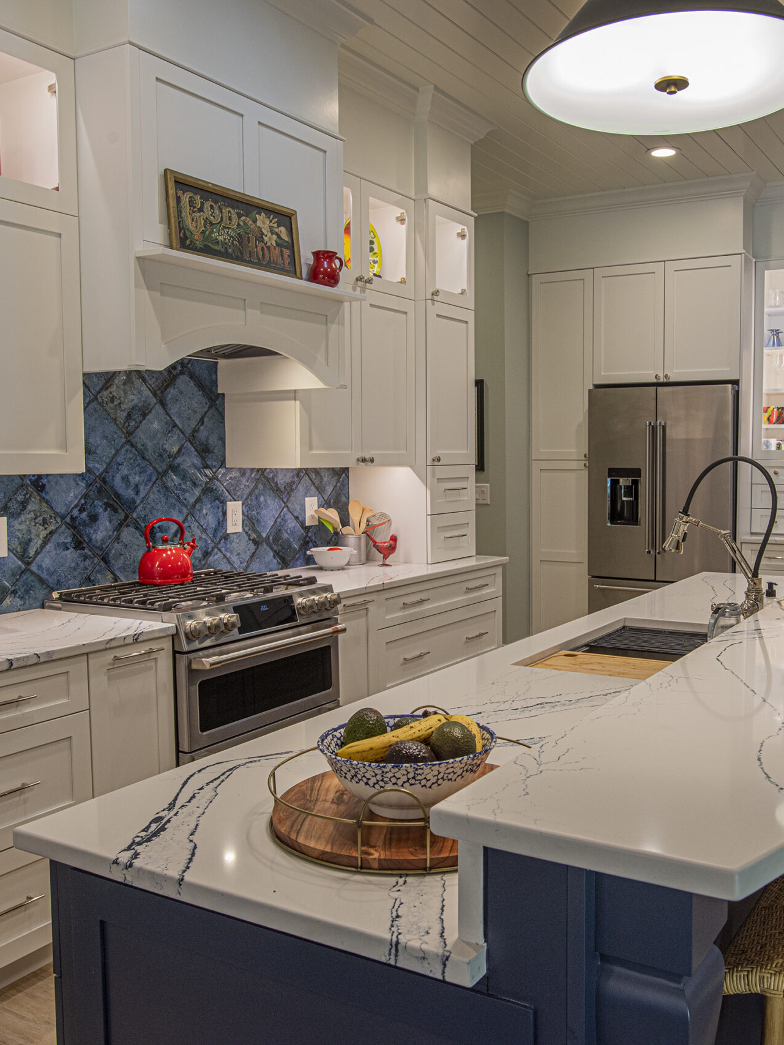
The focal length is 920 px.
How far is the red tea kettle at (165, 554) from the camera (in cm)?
312.1
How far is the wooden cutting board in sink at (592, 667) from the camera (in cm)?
228.5
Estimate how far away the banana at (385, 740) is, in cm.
118.6
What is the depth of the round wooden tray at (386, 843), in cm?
114.6
